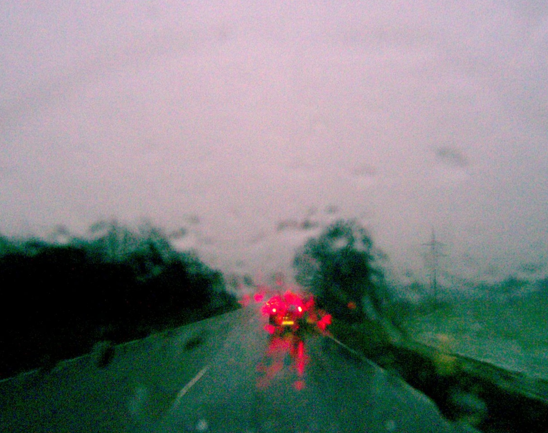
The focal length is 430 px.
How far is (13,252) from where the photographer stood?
19101mm

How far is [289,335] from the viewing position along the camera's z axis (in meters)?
17.9

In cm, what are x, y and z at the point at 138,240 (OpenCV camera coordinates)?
(-1052, 194, 3351)

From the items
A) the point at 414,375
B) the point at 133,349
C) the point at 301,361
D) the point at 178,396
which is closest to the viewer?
the point at 178,396

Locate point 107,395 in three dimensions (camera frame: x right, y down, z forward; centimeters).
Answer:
(-274, 289, 665)

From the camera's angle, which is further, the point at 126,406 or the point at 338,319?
the point at 338,319

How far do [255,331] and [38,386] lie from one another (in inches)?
449

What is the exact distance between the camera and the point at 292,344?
17848 millimetres

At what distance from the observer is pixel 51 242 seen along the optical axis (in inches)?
915

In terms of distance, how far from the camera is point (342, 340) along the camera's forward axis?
1508 centimetres

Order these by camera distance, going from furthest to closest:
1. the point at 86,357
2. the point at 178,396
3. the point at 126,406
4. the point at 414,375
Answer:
the point at 86,357 > the point at 414,375 > the point at 178,396 > the point at 126,406

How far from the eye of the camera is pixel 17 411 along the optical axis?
5.69 meters

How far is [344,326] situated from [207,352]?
996 cm

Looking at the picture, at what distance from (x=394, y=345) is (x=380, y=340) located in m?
0.59

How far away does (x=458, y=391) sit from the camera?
21.2 feet

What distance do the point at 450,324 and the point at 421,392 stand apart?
1.91 metres

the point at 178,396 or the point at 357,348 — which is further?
the point at 357,348

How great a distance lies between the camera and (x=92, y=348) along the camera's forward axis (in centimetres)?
1308

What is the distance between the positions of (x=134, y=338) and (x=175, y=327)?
20.8 feet

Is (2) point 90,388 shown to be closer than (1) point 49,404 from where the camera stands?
No

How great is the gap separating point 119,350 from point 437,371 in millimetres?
9022

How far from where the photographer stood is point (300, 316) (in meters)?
18.2

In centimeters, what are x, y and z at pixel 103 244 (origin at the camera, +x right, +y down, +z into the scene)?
(-1263, 216, 3202)
